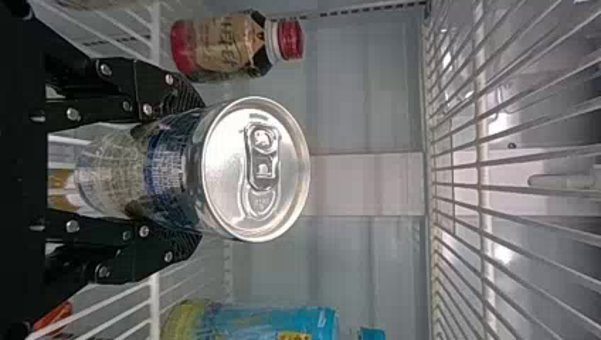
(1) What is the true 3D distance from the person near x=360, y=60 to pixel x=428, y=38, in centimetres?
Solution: not in frame
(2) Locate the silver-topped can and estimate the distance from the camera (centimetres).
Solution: x=258, y=170, 11.5 cm
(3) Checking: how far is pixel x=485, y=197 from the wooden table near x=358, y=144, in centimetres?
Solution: not visible
